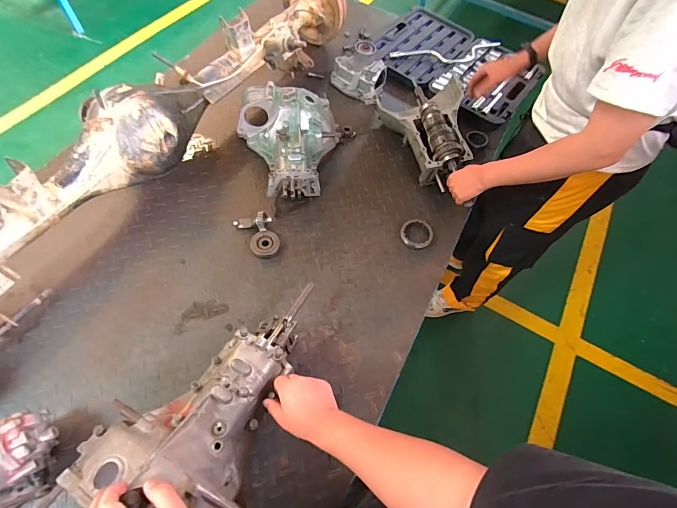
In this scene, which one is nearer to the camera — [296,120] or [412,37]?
[296,120]

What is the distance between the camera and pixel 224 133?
112.9cm

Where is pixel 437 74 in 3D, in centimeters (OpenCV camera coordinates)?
(36.0, -65.0, 132.3)

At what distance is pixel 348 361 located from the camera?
81.2cm

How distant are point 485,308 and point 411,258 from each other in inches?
36.08

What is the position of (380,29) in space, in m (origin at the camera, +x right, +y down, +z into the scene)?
(0.165, -0.886, 1.443)

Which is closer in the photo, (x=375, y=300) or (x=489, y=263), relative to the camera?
(x=375, y=300)

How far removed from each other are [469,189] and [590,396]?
131.3 centimetres

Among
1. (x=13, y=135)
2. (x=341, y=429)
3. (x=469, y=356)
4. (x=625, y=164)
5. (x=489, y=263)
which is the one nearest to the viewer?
(x=341, y=429)

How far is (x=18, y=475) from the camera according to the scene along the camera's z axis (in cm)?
59.4

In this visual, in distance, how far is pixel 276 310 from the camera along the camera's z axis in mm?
859

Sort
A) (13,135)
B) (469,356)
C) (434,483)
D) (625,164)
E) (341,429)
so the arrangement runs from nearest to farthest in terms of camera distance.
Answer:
(434,483), (341,429), (625,164), (469,356), (13,135)

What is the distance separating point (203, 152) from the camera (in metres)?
1.09

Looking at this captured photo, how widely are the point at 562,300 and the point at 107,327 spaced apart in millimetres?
1957

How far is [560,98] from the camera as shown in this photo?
0.81 m

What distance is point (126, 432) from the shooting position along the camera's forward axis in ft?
1.69

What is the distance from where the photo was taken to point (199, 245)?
93.4 centimetres

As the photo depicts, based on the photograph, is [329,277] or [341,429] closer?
[341,429]

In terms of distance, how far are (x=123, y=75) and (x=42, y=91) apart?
44.9 centimetres

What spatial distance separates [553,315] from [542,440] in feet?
1.98

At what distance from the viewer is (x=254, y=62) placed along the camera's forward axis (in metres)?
1.09

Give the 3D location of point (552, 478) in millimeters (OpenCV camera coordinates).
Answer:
(160, 168, 273)

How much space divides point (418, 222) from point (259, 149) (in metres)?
0.50
